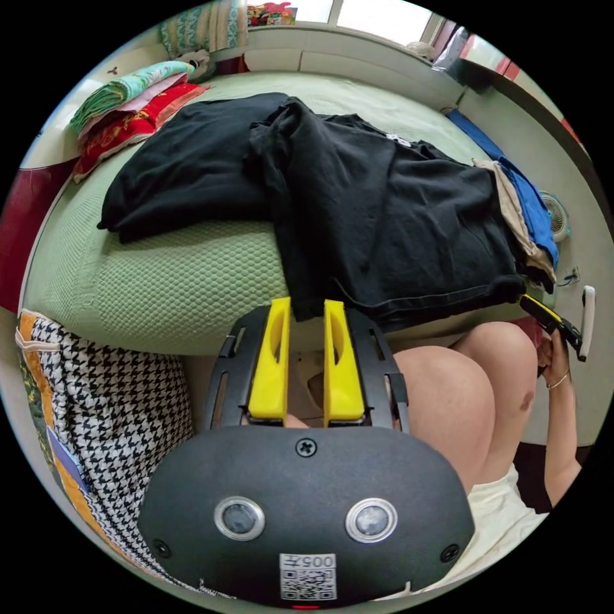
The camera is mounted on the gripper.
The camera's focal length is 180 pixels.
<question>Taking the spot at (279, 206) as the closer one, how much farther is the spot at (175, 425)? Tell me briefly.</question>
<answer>The spot at (175, 425) sits 21.4 centimeters further back.</answer>
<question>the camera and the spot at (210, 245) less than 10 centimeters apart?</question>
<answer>nope</answer>
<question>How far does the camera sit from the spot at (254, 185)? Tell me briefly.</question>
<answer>Its depth is about 19.0 centimeters.</answer>
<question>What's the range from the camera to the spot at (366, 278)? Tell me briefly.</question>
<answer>That's 20.9 centimeters.</answer>
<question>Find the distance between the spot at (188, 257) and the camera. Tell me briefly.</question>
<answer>Around 19.2 centimeters.</answer>
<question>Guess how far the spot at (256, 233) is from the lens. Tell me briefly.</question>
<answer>The camera is 21.0 centimeters from the spot at (256, 233).</answer>
